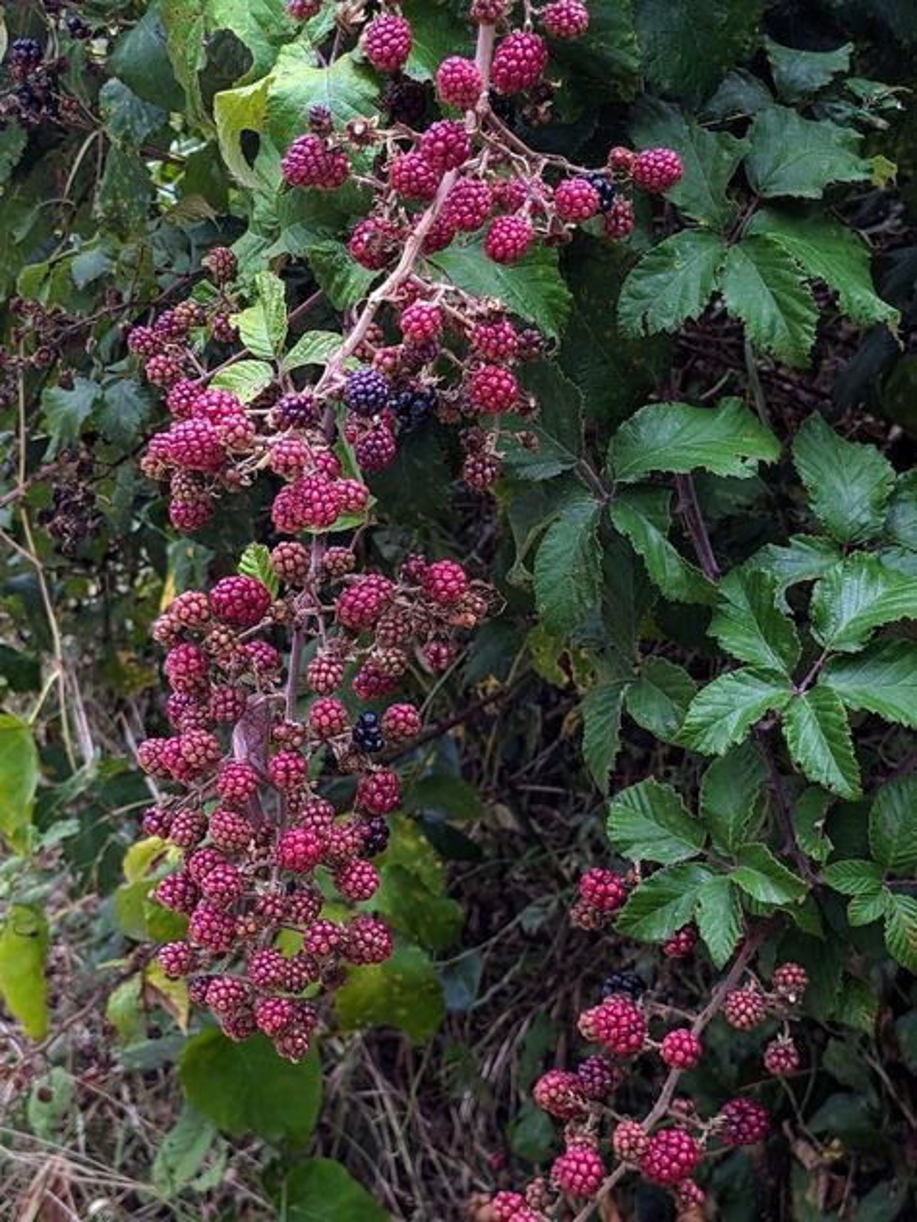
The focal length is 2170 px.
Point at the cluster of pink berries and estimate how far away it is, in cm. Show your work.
Position in the image: (277, 776)
Edge pixels: (231, 1035), (335, 548)
Span in pixels = sqrt((335 - 231)^2 + (1035 - 548)^2) = 498 px
True span ≈ 15.7 cm
Depth = focal length * true span / span in pixels = 2170 * 15.7 / 498 = 68.4 cm
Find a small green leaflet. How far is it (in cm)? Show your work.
Position in the image: (691, 441)
Edge pixels: (610, 445), (774, 437)
Span in pixels = sqrt((774 - 610)^2 + (445 - 437)^2) = 164 px
True span ≈ 5.8 cm
Depth = focal length * true span / span in pixels = 2170 * 5.8 / 164 = 76.7 cm
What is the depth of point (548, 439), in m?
0.774
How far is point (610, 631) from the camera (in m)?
0.800
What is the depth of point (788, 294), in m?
0.753
